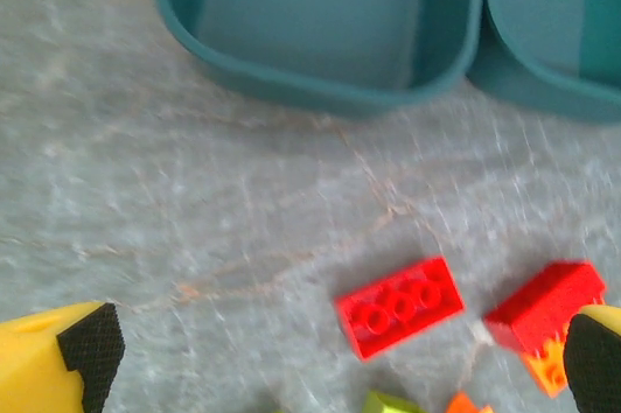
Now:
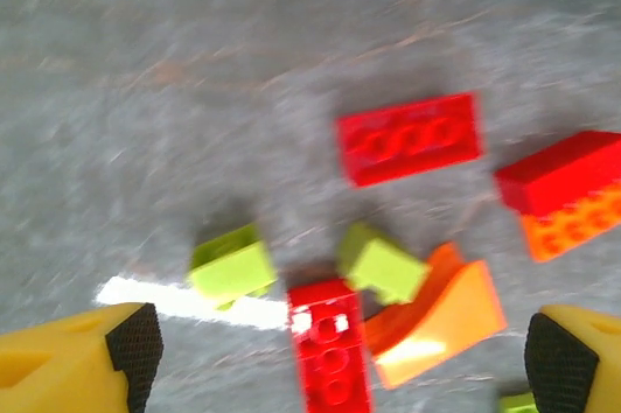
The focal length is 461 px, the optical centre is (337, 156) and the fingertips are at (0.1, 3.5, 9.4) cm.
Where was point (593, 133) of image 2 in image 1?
[559, 263]
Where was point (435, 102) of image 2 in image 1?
[415, 268]
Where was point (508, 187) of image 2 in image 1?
[499, 328]
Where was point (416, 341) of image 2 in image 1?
out of view
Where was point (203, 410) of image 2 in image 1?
out of view
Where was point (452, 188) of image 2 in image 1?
[450, 340]
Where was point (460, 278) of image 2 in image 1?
out of view
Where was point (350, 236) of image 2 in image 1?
[368, 406]
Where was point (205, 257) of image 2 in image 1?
out of view
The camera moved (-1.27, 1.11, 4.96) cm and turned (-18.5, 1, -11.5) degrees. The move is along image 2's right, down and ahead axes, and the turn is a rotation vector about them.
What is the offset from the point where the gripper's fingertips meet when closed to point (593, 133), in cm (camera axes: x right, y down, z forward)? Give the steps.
Match in image 1: (559, 263)
Lens distortion: small
Corrected for the turn = (559, 263) rotated by (18.5, -1, 11.5) degrees = (531, 152)
Shift in x = 531 − 593 = -62 px
Pixels from centre = 531 − 337 = 194 px
Depth = (focal length × move right − pixels from centre × move ahead) ÷ shift = (461 × (-1.27) − 194 × 4.96) ÷ (-62) = (-585.47 − 962.24) ÷ (-62) = -1547.71 ÷ (-62) = 25.0 cm
Right of the camera = (x − centre x) × depth ÷ focal length = (593 − 337) × 25.0 ÷ 461 = 13.9 cm
Down from the camera = (y − centre y) × depth ÷ focal length = (133 − 156) × 25.0 ÷ 461 = -1.2 cm
From the fingertips = (right, down, depth) − fingertips = (13.9, -1.2, 25.0) − (0.1, 3.5, 9.4) = (13.8, -4.7, 15.6) cm
Is that point where the fingertips would close? no
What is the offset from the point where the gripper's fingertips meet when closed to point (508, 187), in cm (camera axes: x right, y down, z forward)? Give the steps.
Match in image 1: (499, 328)
Lens distortion: small
Corrected for the turn = (499, 328) rotated by (18.5, -1, 11.5) degrees = (458, 197)
Shift in x = 458 − 508 = -50 px
Pixels from centre = 458 − 337 = 121 px
Depth = (focal length × move right − pixels from centre × move ahead) ÷ shift = (461 × (-1.27) − 121 × 4.96) ÷ (-50) = (-585.47 − 600.16) ÷ (-50) = -1185.63 ÷ (-50) = 23.7 cm
Right of the camera = (x − centre x) × depth ÷ focal length = (508 − 337) × 23.7 ÷ 461 = 8.8 cm
Down from the camera = (y − centre y) × depth ÷ focal length = (187 − 156) × 23.7 ÷ 461 = 1.6 cm
From the fingertips = (right, down, depth) − fingertips = (8.8, 1.6, 23.7) − (0.1, 3.5, 9.4) = (8.7, -1.9, 14.3) cm
Is that point where the fingertips would close? no
